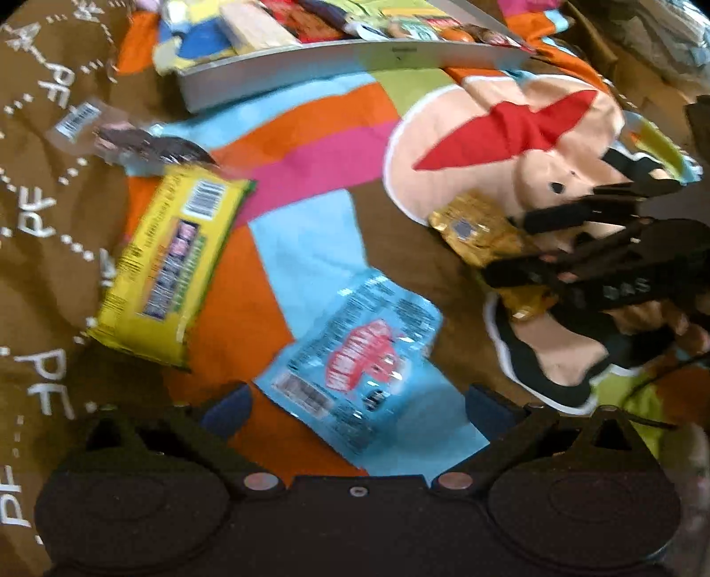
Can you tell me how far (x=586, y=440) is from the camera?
0.065 m

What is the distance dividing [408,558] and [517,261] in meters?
0.167

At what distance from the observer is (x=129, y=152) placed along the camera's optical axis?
14.3cm

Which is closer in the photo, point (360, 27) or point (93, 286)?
point (93, 286)

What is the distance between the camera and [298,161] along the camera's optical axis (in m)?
0.186

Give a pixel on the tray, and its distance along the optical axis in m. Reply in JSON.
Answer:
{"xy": [355, 57], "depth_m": 0.195}

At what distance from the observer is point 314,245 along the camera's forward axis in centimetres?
17.7

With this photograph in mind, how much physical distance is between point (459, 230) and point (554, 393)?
0.118 m

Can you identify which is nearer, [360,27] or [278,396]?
[278,396]

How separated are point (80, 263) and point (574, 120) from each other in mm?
425

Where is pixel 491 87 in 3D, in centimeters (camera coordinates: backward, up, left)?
(-23.6, 20.0, -12.1)

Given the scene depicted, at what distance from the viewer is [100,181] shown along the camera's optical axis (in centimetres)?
14.2

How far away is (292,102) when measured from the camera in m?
0.200

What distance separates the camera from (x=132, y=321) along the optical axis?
12.7 centimetres

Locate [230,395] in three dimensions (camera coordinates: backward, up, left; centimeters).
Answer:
(-11.4, -3.3, 4.8)

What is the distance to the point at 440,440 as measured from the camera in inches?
5.77

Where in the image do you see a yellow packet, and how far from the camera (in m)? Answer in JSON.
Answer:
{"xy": [168, 266], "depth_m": 0.139}

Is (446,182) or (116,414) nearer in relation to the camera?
(116,414)

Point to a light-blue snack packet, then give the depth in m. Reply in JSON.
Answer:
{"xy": [360, 373], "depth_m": 0.153}

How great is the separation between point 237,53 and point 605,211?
30.0 cm
